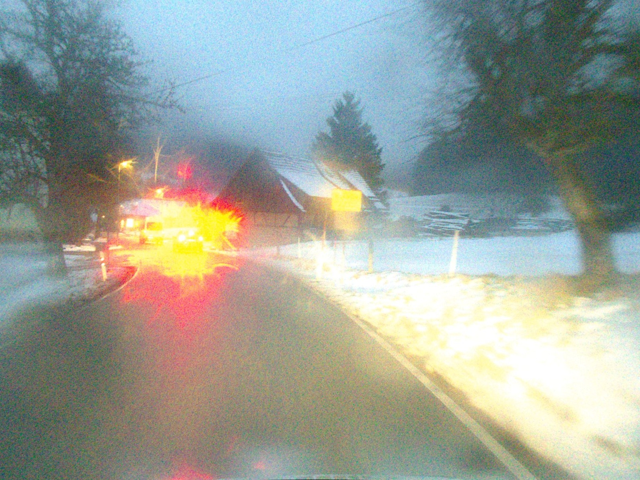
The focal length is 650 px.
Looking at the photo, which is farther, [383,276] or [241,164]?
[241,164]

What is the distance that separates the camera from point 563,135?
29.0 ft

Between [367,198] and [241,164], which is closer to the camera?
[367,198]

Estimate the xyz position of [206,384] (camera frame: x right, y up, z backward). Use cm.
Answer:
(-119, -145, -679)

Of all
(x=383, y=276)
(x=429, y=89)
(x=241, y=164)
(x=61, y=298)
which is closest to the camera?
(x=429, y=89)

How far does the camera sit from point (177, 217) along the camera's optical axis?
5278 cm

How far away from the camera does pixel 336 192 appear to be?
20.2 meters

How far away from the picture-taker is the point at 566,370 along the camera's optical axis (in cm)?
609

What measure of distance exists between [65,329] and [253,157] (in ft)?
153

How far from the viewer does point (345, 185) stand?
20.3 metres

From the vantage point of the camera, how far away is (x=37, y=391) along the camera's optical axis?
21.2 ft

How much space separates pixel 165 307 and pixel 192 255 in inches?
1188

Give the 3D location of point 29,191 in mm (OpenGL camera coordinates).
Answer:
(-9671, 1530, -21426)

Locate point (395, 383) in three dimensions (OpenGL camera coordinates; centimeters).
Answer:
(78, -143, -677)

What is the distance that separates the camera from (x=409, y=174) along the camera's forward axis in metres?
20.2

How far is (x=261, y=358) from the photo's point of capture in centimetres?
822

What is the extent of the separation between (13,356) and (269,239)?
47.9m

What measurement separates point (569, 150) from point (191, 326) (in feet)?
21.5

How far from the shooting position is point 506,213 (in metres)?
57.7

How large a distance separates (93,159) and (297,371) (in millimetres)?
18368

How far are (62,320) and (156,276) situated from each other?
1145cm

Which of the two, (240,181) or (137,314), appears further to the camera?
(240,181)

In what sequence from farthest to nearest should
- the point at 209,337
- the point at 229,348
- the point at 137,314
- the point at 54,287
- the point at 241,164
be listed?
the point at 241,164 > the point at 54,287 > the point at 137,314 > the point at 209,337 > the point at 229,348
